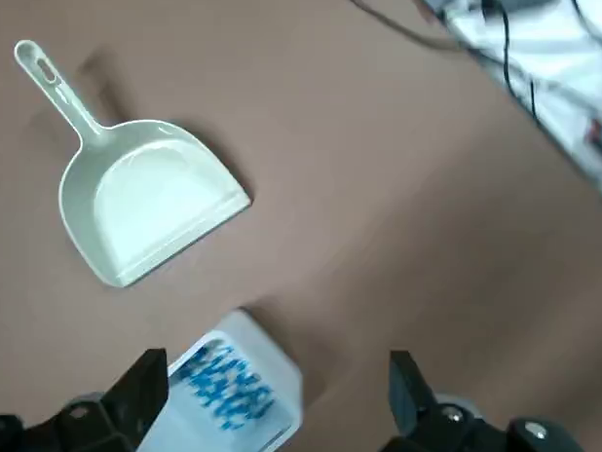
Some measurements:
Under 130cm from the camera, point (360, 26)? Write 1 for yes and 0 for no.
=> 1
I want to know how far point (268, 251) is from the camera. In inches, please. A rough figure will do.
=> 21in
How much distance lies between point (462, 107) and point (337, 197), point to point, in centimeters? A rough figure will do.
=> 21cm
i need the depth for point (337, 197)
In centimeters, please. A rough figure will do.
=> 52cm
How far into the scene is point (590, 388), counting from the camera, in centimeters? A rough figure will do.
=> 52cm
